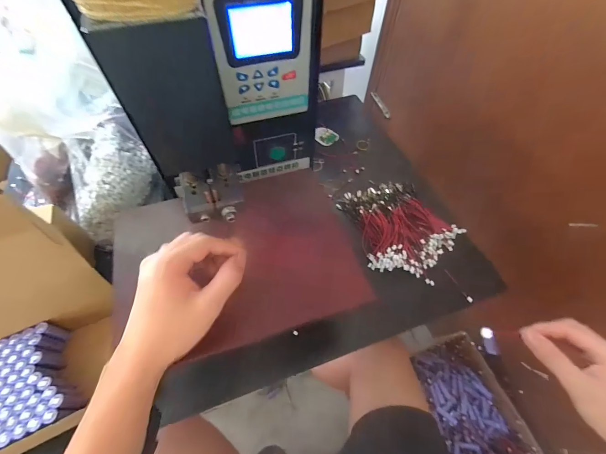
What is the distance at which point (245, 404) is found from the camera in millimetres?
943

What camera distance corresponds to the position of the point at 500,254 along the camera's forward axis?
769mm

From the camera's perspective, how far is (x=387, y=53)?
0.96m

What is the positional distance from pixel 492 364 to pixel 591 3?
0.82 meters

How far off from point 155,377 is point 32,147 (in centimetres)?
47.0

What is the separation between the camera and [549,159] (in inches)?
24.76

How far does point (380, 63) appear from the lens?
101.4 cm

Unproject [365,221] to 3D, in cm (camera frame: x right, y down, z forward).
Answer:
(11.2, -0.9, 50.6)

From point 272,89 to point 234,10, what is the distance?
89 mm

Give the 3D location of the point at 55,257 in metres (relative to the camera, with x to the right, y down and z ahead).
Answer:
(-0.321, 0.039, 0.365)

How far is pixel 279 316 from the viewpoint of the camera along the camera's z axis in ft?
1.20

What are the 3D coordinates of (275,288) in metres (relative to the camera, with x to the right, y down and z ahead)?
(-0.036, 0.082, 0.371)

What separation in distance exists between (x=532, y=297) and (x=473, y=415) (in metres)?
0.34

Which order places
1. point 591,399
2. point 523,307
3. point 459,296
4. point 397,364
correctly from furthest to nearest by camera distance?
1. point 523,307
2. point 397,364
3. point 459,296
4. point 591,399

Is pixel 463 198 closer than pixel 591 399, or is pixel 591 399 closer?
pixel 591 399

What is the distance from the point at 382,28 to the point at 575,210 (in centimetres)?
80.9

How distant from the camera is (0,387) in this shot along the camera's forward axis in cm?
32.4

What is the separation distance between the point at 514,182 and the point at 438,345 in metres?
0.51

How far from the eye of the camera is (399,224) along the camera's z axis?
491mm

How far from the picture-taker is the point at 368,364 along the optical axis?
0.55m

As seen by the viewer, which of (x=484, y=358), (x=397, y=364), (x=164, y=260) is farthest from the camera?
(x=484, y=358)

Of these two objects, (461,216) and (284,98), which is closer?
(284,98)

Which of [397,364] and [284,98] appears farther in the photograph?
[397,364]
